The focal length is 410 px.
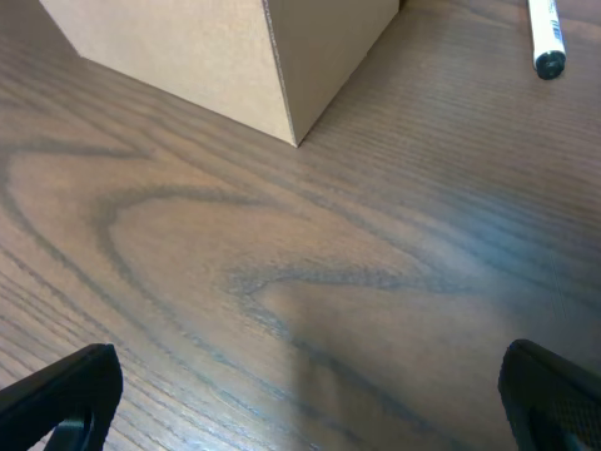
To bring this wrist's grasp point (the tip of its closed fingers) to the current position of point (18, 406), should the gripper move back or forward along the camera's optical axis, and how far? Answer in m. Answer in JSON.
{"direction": "back", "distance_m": 0.030}

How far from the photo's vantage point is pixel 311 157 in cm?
23.1

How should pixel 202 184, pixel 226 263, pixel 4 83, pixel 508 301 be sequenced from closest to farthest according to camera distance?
1. pixel 508 301
2. pixel 226 263
3. pixel 202 184
4. pixel 4 83

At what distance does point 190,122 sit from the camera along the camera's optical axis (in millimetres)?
255

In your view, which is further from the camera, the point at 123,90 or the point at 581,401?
the point at 123,90

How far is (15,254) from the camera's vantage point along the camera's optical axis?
0.738 ft

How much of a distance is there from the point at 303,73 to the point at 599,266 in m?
0.167

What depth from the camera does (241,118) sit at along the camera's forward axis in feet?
0.801

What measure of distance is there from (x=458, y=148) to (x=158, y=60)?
184mm

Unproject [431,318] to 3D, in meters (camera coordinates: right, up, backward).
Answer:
(0.059, -0.042, -0.181)

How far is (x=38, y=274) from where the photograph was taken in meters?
0.217

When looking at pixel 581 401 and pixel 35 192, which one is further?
pixel 35 192

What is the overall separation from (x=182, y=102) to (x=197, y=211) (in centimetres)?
8.6

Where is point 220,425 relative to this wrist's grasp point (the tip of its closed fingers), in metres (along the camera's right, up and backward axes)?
(-0.034, -0.050, -0.076)

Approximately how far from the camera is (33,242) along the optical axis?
227 millimetres

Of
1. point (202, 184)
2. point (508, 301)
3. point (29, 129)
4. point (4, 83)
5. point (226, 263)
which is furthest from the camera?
point (4, 83)

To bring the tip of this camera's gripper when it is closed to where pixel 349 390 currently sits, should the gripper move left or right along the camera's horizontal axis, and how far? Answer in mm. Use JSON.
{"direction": "right", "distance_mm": 20}

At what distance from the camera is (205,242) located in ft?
0.701

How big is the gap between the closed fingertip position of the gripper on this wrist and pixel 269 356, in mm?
92

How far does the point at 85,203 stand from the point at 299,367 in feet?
0.510

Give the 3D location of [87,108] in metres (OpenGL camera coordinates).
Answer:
(-0.143, 0.079, -0.273)

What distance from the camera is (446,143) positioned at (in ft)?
0.734

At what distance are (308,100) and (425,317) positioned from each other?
0.128m

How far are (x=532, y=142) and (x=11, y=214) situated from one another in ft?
0.979

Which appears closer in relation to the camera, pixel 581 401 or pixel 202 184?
pixel 581 401

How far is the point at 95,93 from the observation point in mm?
279

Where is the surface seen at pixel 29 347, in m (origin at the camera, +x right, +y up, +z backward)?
(-0.132, -0.060, -0.198)
